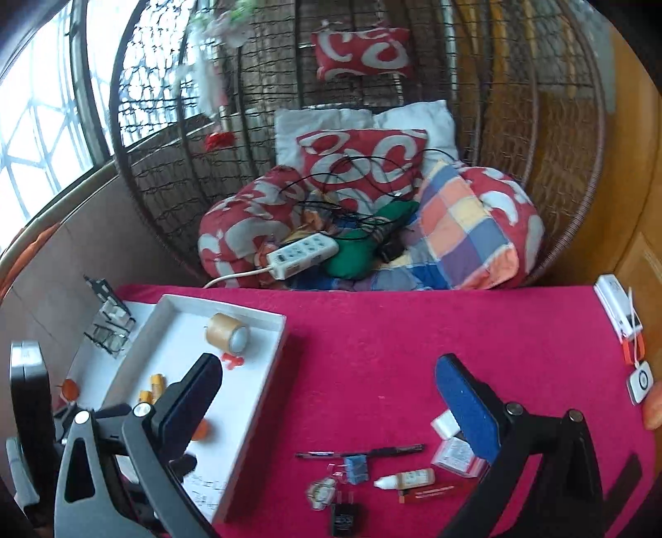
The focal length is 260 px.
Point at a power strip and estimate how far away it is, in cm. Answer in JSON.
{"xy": [301, 255], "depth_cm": 45.7}
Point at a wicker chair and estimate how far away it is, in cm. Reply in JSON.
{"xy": [516, 137], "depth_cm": 43.6}
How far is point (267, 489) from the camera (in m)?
0.211
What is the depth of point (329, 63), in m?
0.573
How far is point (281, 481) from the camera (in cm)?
22.0
